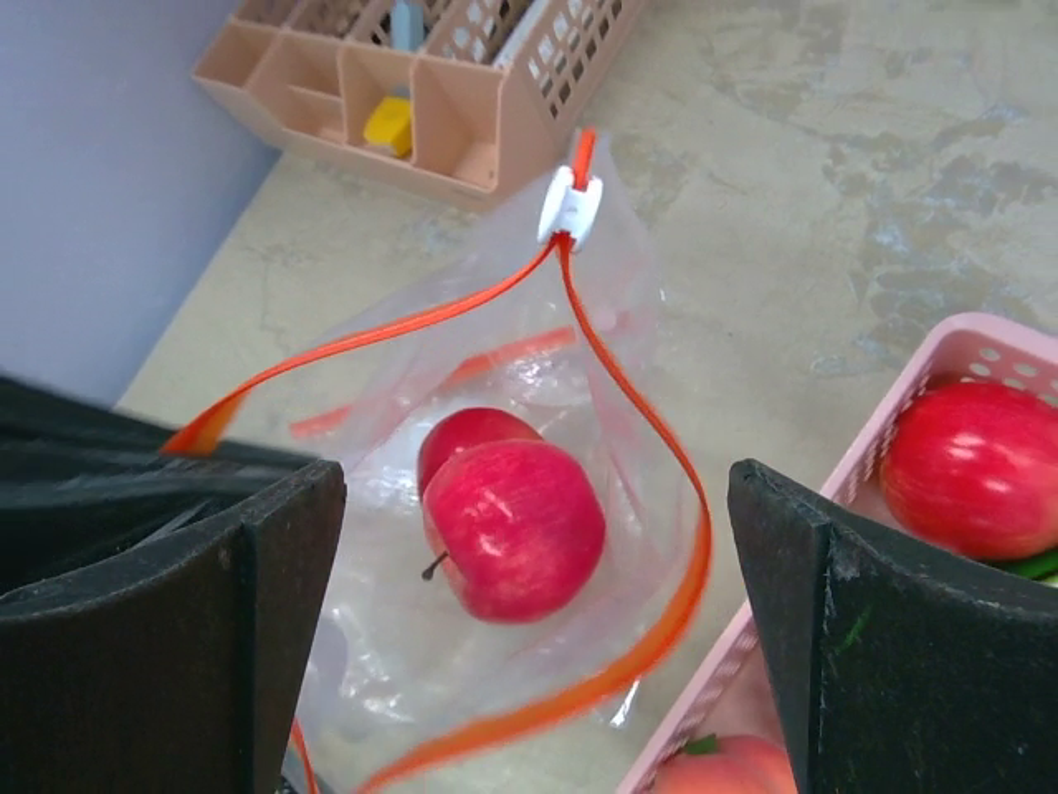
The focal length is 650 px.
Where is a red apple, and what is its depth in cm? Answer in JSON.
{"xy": [513, 513], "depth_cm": 25.6}
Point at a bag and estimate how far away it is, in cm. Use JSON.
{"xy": [534, 331], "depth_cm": 45.2}
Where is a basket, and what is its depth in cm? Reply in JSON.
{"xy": [971, 343], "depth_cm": 28.0}
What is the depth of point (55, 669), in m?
0.061
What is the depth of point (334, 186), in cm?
58.0
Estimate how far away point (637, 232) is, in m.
0.450
